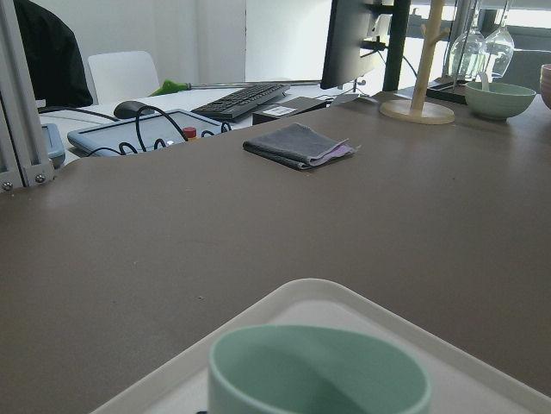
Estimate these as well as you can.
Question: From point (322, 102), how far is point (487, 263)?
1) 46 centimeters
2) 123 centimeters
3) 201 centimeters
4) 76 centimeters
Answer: 4

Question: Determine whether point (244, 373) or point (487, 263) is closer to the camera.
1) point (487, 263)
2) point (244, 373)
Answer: 2

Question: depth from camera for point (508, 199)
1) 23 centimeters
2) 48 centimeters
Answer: 2

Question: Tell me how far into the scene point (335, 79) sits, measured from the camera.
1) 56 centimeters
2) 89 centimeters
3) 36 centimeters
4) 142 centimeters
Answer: 2

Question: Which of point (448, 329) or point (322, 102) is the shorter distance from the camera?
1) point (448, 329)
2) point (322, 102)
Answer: 1

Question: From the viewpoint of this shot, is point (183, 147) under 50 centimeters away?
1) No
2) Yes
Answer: 1

